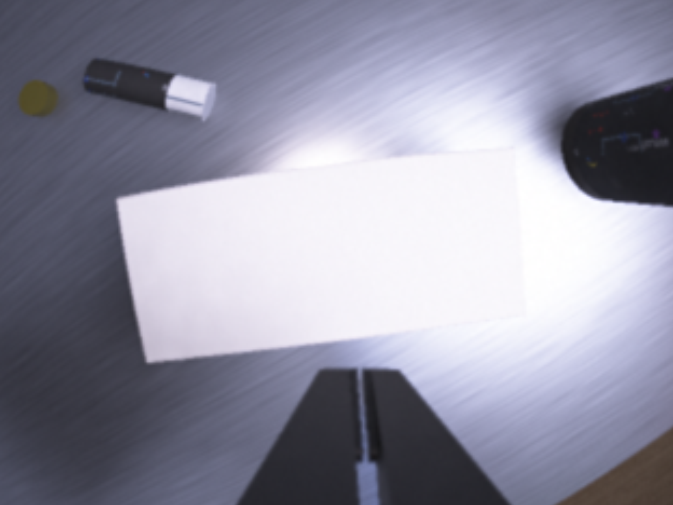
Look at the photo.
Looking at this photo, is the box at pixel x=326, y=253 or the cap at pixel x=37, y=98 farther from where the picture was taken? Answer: The cap.
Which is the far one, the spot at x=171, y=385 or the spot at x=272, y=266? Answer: The spot at x=171, y=385.
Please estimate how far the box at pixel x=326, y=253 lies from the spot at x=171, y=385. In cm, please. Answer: Roughly 13.3 cm.
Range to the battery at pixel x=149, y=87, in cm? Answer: Roughly 22.1 cm.
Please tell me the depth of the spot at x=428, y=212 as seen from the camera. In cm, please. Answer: Roughly 18.1 cm.
